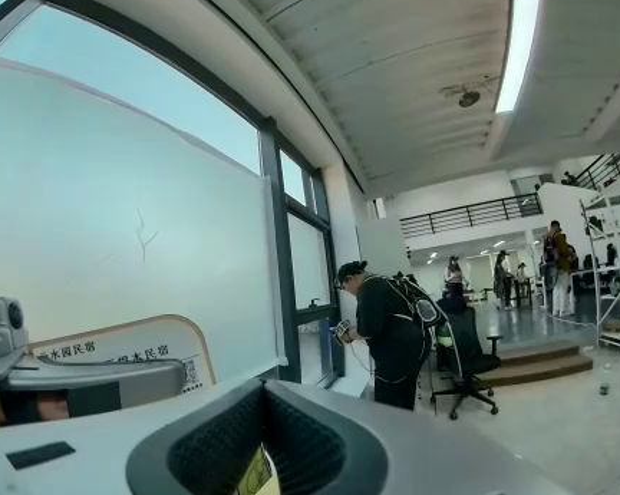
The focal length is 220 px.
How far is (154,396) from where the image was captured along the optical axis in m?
0.09

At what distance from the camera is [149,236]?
659 millimetres

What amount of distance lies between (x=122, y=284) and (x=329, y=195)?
6.879ft

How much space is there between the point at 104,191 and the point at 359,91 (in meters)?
2.12

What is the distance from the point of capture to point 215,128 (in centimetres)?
118.3

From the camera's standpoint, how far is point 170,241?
73.2 cm

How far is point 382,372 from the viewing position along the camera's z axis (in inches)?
48.63

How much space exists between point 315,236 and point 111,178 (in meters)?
1.64

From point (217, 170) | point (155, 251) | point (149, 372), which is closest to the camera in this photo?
point (149, 372)

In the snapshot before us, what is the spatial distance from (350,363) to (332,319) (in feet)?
1.50

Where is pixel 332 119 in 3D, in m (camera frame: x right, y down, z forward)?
(0.235, -1.184, 1.932)

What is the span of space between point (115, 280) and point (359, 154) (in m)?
2.90

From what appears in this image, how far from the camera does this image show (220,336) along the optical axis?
846 mm

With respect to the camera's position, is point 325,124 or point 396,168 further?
point 396,168

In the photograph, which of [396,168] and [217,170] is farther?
[396,168]

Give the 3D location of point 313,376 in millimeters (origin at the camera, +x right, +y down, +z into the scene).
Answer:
(62, 1077, 1637)

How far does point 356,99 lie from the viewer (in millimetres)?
1922

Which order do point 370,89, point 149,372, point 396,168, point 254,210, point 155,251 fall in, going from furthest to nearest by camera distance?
point 396,168, point 370,89, point 254,210, point 155,251, point 149,372

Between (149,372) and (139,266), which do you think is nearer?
(149,372)

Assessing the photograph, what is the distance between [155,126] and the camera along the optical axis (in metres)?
0.76

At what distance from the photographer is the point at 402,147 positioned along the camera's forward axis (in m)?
2.68

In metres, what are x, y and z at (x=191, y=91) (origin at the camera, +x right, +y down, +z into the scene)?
(-0.652, -0.967, 1.048)

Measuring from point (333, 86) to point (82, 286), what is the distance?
221.2cm
